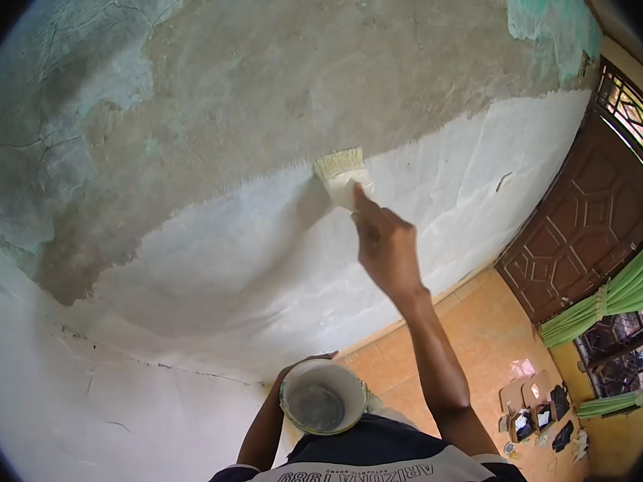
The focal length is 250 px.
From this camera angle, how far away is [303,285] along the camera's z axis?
1.940ft

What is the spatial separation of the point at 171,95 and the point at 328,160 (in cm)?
22.5

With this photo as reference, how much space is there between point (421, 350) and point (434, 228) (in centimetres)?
46.5

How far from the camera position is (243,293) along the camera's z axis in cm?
49.1

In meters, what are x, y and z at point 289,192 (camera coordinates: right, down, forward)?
(-0.046, -0.071, 0.355)

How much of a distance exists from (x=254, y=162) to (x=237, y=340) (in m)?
0.569

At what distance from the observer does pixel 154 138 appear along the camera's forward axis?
0.205 m

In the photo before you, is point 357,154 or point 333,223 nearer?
point 357,154

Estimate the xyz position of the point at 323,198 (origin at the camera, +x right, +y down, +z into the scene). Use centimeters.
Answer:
(0.4, -6.9, 39.9)

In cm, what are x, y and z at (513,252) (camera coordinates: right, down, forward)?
(163.9, 8.0, 165.0)

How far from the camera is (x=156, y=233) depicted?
0.944 ft

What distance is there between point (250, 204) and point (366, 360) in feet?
5.856

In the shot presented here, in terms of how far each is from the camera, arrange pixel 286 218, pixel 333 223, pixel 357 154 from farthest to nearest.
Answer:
pixel 333 223, pixel 286 218, pixel 357 154

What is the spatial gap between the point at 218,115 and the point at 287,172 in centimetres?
12.9

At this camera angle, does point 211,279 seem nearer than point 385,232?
No

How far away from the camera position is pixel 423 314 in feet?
0.969

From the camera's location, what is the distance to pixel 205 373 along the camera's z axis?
0.758 meters

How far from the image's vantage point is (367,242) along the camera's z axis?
1.052 feet

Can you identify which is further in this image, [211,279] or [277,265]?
[277,265]

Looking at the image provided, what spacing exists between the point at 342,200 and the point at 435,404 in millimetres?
360

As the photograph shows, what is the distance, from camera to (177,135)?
217mm

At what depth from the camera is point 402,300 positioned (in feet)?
0.963

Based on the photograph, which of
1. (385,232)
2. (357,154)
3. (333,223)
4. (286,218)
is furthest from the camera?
(333,223)
